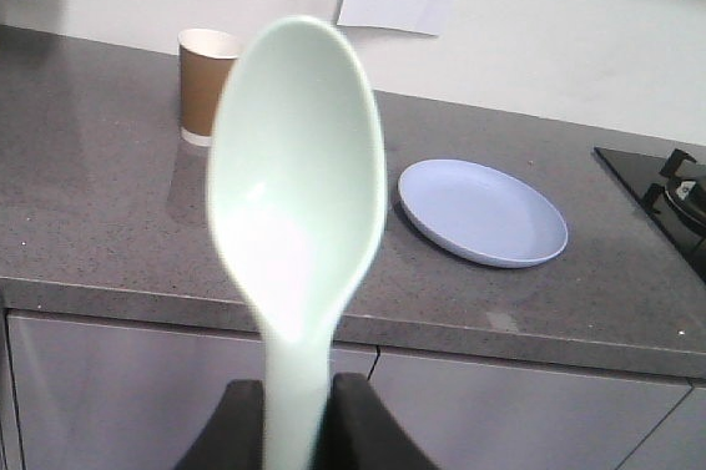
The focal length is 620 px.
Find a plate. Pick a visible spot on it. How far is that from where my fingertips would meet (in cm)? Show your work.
Where the fingertips would meet: at (294, 418), depth ~ 12.0 cm
Plate: at (483, 215), depth ~ 83.6 cm
Forward = object depth - fingertip depth = 83.6 - 12.0 = 71.6 cm
Right of the fingertips ~ 25.7 cm
Down from the fingertips ~ -9.6 cm
Distance = sqrt(forward**2 + right**2 + down**2) = sqrt(71.6**2 + 25.7**2 + (-9.6)**2) = 76.7 cm
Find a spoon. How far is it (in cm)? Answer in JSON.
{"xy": [297, 187], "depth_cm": 13.9}
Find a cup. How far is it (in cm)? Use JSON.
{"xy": [208, 52], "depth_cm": 82.6}
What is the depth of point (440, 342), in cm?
67.6
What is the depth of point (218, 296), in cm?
62.6
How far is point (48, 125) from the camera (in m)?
0.808
